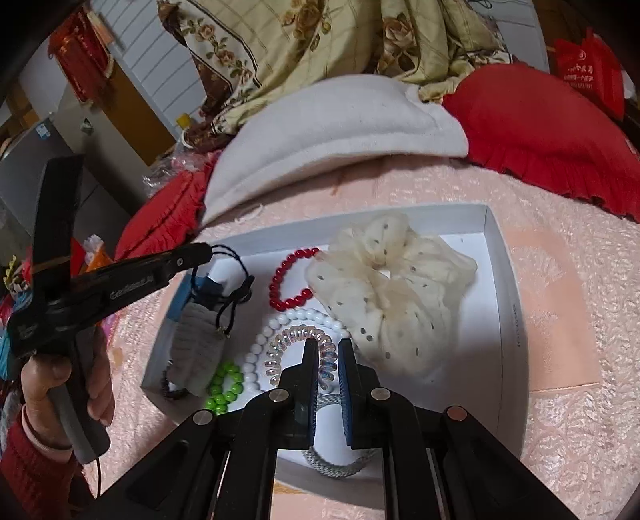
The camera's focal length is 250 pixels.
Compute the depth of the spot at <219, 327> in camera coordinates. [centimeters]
21.6 cm.
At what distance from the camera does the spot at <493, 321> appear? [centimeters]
14.3 cm.
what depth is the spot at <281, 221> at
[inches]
12.3 in.
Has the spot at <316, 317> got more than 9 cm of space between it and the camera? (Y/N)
Y.
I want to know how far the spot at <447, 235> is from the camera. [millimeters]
198 mm.
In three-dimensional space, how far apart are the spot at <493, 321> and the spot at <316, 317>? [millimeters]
136 mm.
